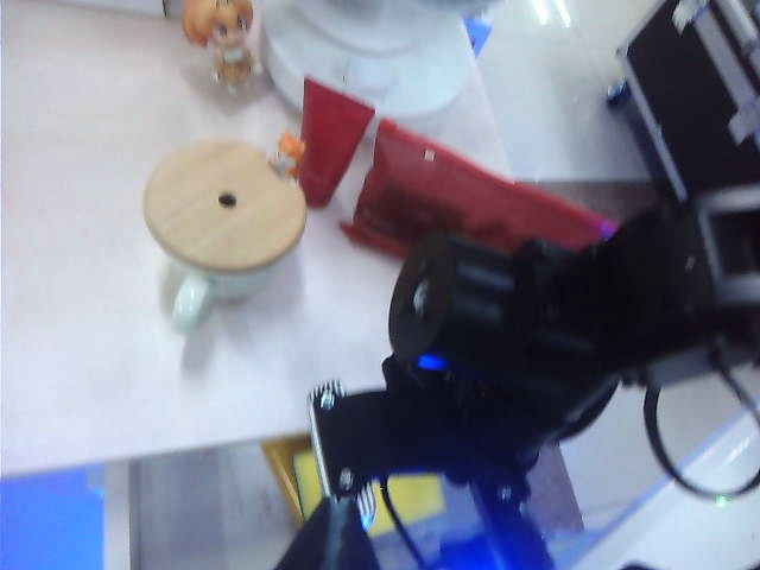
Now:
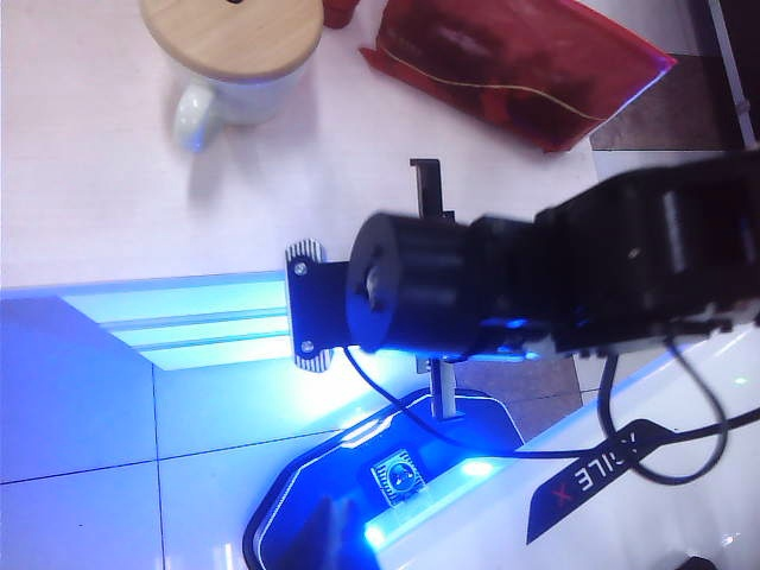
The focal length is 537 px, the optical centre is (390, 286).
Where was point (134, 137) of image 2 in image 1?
[135, 318]
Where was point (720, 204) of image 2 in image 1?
moved
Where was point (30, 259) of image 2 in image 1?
[30, 445]
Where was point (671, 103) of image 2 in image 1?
hidden
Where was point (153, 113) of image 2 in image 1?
[153, 295]
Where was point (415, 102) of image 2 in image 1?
[391, 266]
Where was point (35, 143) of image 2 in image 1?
[41, 331]
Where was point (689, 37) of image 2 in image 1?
[639, 165]
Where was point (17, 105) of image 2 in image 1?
[26, 297]
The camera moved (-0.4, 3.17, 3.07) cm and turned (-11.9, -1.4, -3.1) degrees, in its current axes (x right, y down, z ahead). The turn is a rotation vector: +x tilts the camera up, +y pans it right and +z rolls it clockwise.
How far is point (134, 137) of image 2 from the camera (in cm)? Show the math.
Match in image 1: (135, 318)
Lens distortion: small
With the camera's turn undone = (135, 318) rotated by (11.9, 1.4, 3.1) degrees = (150, 193)
Disparity in y = 193 - 137 = 56 px
Pixels from centre = 193 - 286 = -93 px
Depth = (focal length · move down - pixels from centre · move ahead) / disparity = (537 · 3.17 - (-93) · 3.07) / 56 = (1702.29 - (-285.51)) / 56 = 1987.8 / 56 = 35.5 cm
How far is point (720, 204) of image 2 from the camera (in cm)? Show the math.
Match in image 1: it moved, so can't triangulate
Estimated depth ≈ 17.5 cm
